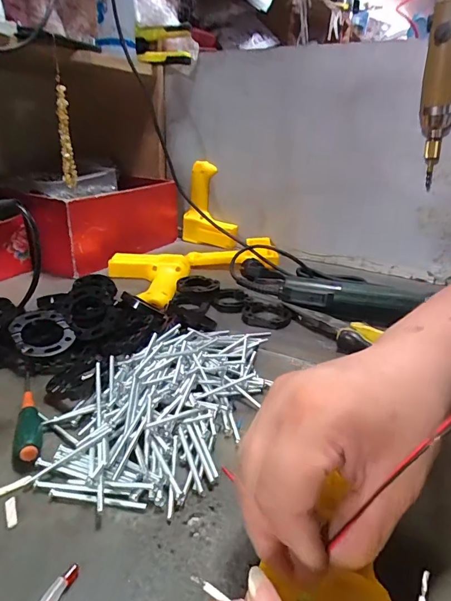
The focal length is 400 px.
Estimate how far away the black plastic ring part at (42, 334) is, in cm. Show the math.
Edges: (10, 334), (74, 334)
Real size across the line of sight ≈ 6.2 cm
Size in pixels = 74 - 10 = 64 px
Distance from the camera = focal length * real size / size in pixels = 400 * 6.2 / 64 = 38.8 cm
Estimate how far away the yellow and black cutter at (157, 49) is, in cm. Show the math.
Edges: (135, 36), (190, 36)
Real size across the line of sight ≈ 9.1 cm
Size in pixels = 190 - 135 = 55 px
Distance from the camera = focal length * real size / size in pixels = 400 * 9.1 / 55 = 66.2 cm
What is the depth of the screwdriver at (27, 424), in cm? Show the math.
Edges: (28, 374), (14, 460)
Real size across the line of sight ≈ 6.8 cm
Size in pixels = sqrt((28 - 14)^2 + (460 - 374)^2) = 87 px
Distance from the camera = focal length * real size / size in pixels = 400 * 6.8 / 87 = 31.3 cm
